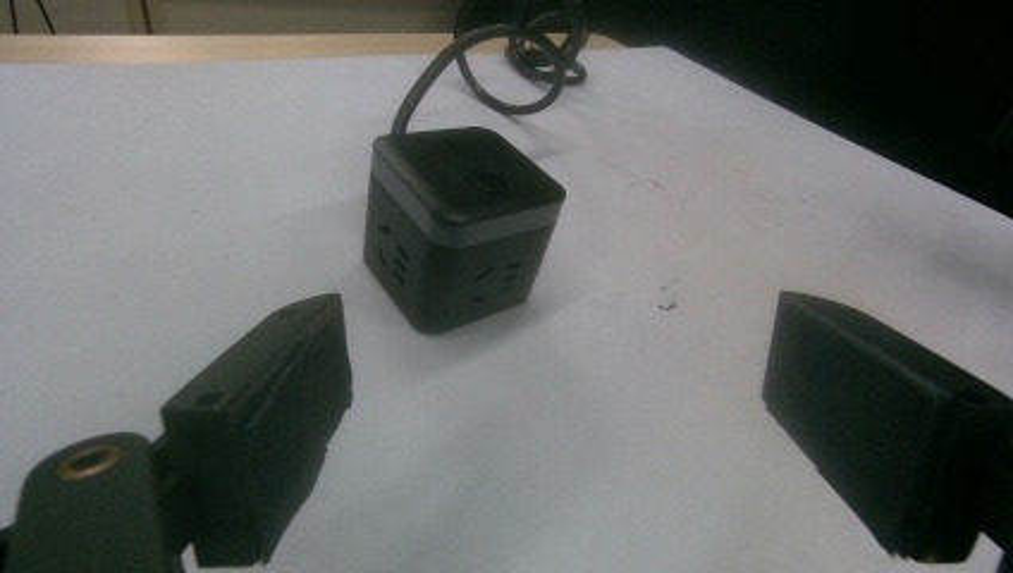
the small black plastic power cube aperture needed (m) ... 0.073
